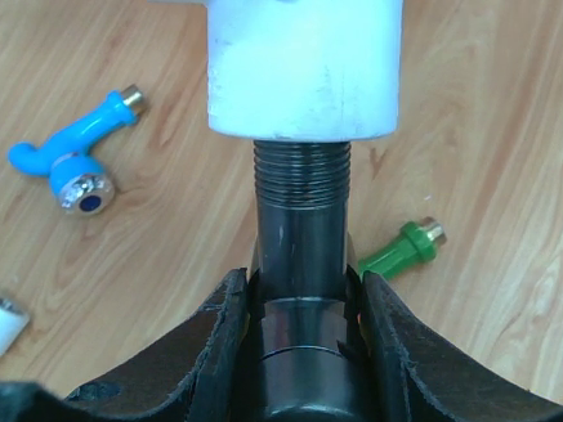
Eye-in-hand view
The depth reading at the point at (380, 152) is 383 mm.
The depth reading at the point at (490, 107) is 378 mm.
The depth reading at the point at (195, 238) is 386 mm.
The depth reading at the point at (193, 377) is 81 mm.
